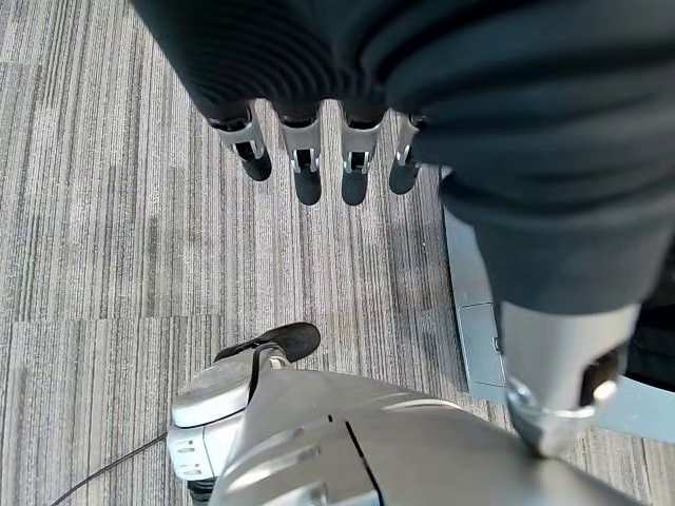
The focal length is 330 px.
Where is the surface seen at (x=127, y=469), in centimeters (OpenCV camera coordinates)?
(-35.7, 32.4, 54.5)

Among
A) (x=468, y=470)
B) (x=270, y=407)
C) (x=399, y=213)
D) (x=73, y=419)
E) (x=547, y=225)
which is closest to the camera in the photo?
(x=547, y=225)

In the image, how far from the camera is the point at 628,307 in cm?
6.1

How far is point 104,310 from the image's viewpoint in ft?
1.88

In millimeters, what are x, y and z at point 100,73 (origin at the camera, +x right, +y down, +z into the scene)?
(-470, -388, 636)

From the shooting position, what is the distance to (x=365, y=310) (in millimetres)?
666

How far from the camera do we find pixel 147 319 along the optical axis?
1.916ft

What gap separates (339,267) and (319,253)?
0.05 metres

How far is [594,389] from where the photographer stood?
0.237 ft

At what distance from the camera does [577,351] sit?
0.07 metres

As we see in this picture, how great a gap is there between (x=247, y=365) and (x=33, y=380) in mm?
470

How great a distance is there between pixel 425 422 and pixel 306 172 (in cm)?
12.9

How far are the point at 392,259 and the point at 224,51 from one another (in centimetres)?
64.9

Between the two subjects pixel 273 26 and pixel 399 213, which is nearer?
pixel 273 26

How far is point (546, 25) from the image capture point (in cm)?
4.0

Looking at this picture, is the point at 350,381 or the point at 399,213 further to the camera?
the point at 399,213

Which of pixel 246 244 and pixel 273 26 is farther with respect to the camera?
pixel 246 244

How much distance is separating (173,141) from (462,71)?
0.73 metres

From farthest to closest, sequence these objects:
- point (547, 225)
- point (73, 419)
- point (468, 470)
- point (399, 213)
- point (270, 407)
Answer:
point (399, 213) > point (73, 419) > point (270, 407) > point (468, 470) > point (547, 225)

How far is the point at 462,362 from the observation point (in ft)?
2.28

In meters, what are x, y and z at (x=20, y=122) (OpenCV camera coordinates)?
(-0.583, -0.272, 0.588)

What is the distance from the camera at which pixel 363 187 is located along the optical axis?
0.19 meters

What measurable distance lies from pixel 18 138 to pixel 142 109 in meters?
0.21
